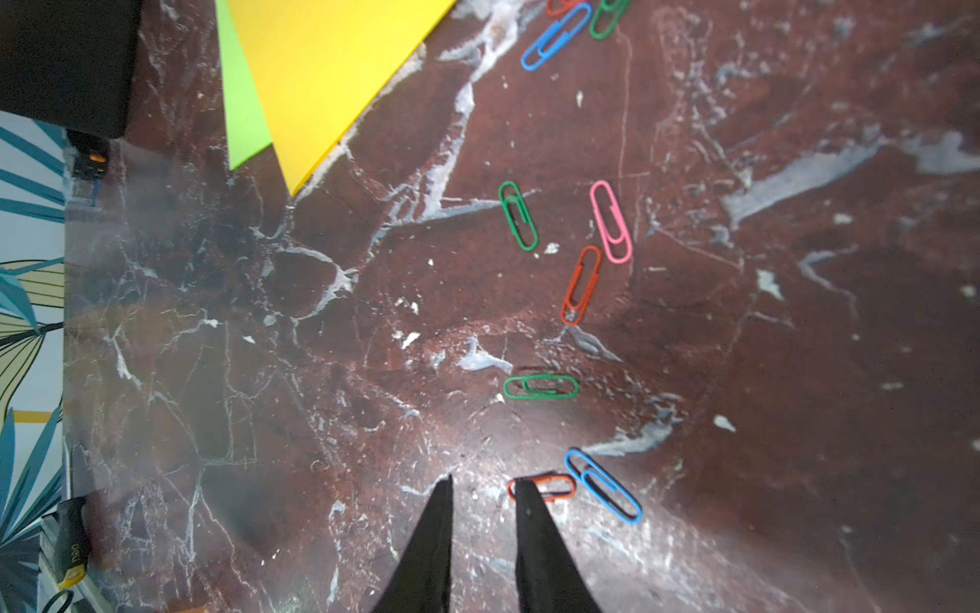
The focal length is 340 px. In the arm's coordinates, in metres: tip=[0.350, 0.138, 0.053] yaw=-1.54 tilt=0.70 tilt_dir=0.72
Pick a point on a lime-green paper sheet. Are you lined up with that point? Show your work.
Lime-green paper sheet: at (241, 106)
Going straight down, the gripper lands at: (536, 449)
Error right in the picture ≈ -0.210 m
Error up in the picture ≈ 0.184 m
Picture right, in the arm's axes = (cos(yaw), sin(yaw)) = (cos(-1.54), sin(-1.54)) = (0.031, -1.000)
Picture up, in the arm's axes = (-sin(yaw), cos(yaw)) = (1.000, 0.031)
Move = error right × picture right + error up × picture up = -0.210 × (0.031, -1.000) + 0.184 × (1.000, 0.031) = (0.177, 0.216) m
New position = tip + move = (0.350, 0.138) + (0.177, 0.216) = (0.527, 0.354) m
Length of the move = √(0.177² + 0.216²) = 0.279 m
Lined up (within 0.02 m)? 0.279 ≥ 0.02, so no
